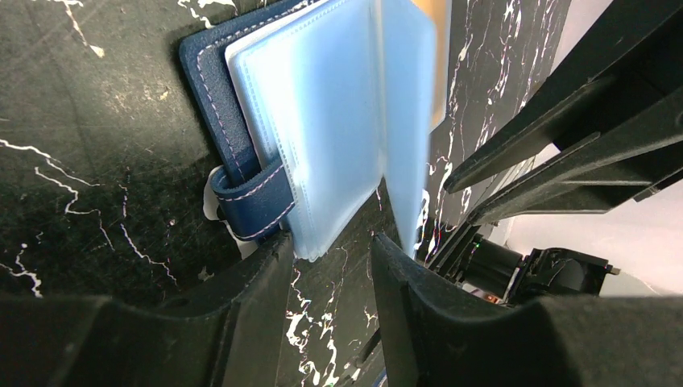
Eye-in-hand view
Operator: farther from camera: the surface at (243, 91) or the surface at (533, 149)?
Robot: the surface at (533, 149)
Operator: What's the z-distance of the surface at (528, 268) from the camera?
Robot: ~40.7 centimetres
Operator: What's the depth of the surface at (520, 195) in this frame?
Robot: ~14.1 centimetres
